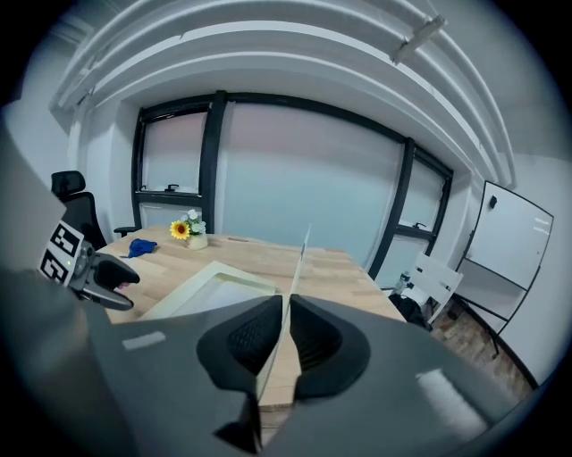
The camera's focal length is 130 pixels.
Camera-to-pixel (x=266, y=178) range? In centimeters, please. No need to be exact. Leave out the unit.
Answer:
101
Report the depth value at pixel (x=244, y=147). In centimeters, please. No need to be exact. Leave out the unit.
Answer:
93
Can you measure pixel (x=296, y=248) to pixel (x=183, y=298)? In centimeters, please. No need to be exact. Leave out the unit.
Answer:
60
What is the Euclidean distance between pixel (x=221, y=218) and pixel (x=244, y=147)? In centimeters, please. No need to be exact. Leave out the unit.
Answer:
62
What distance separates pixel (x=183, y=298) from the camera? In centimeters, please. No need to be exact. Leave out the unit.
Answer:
28
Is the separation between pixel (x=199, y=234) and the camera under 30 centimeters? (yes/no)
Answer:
No
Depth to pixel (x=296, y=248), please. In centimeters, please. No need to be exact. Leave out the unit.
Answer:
78
